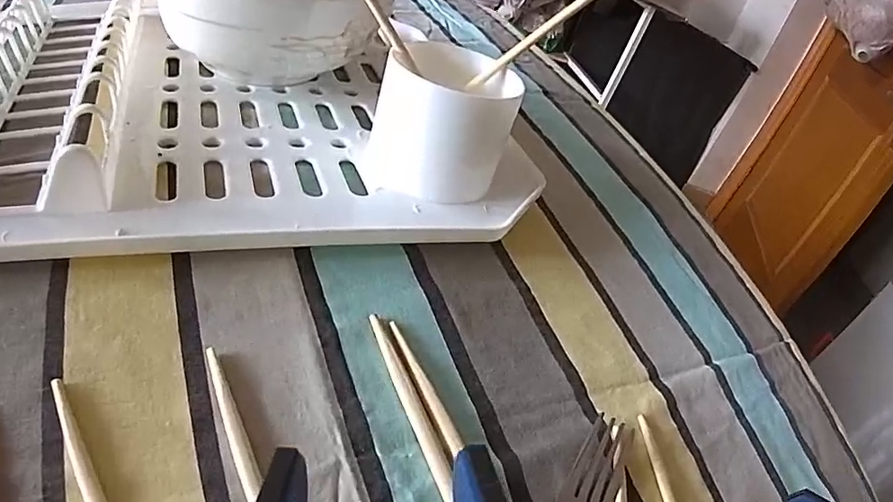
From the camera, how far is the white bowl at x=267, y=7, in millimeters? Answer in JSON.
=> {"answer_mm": 246}
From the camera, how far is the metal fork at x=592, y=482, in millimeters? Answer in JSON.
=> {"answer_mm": 196}
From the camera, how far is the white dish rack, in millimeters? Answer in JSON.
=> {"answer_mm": 240}
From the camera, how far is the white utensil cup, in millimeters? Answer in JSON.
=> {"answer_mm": 241}
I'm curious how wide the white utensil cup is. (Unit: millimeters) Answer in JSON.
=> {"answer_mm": 64}
